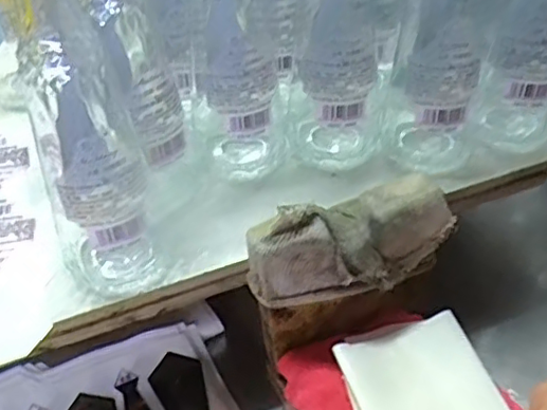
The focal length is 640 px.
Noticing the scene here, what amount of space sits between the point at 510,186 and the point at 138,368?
31.3 cm

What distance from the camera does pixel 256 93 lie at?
0.413m

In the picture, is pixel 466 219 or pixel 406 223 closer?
pixel 406 223

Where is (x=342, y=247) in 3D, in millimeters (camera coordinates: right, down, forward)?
(42, 26, 397)

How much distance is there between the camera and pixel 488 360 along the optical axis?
1.588ft

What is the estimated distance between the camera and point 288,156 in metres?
0.470

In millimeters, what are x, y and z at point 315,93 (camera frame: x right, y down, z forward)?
(28, -75, 430)

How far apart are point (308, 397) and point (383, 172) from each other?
174mm

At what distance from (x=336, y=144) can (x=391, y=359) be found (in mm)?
160

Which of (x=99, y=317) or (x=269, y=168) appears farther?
(x=269, y=168)

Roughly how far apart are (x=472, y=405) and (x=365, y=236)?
0.120 m

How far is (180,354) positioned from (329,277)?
5.98 inches

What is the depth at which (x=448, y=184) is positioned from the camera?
470mm

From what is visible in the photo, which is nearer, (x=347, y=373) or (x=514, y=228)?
(x=347, y=373)

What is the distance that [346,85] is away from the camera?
16.92 inches

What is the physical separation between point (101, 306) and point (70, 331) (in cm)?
2.3

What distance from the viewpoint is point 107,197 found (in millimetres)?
343

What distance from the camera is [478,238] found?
638mm

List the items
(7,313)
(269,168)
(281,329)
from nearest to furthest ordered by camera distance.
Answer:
(7,313) < (281,329) < (269,168)

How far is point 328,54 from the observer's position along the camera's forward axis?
410 millimetres

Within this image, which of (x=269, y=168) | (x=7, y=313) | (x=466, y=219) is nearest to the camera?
(x=7, y=313)

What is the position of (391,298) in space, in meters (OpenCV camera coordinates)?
(0.081, 0.064, 0.443)

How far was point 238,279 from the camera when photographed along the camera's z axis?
0.412 m
